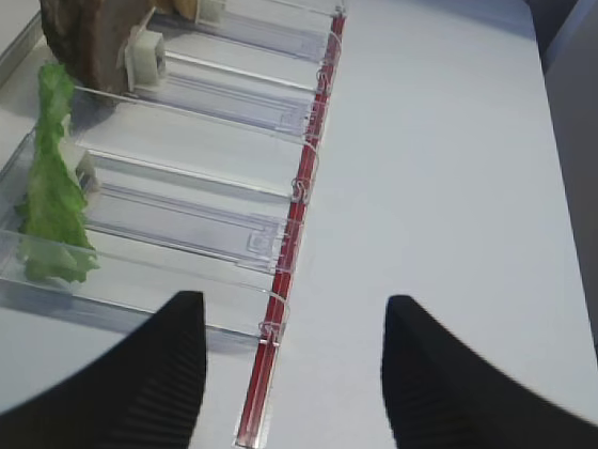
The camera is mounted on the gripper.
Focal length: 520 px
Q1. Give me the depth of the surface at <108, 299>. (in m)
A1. Approximately 0.300 meters

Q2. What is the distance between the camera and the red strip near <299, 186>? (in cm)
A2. Approximately 37.0 centimeters

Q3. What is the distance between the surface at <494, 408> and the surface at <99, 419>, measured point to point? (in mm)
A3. Approximately 52 millimeters

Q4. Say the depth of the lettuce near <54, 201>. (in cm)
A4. Approximately 25.6 centimeters

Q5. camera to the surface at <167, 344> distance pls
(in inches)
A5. Approximately 3.6 inches

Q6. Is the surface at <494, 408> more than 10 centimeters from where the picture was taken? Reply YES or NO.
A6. NO

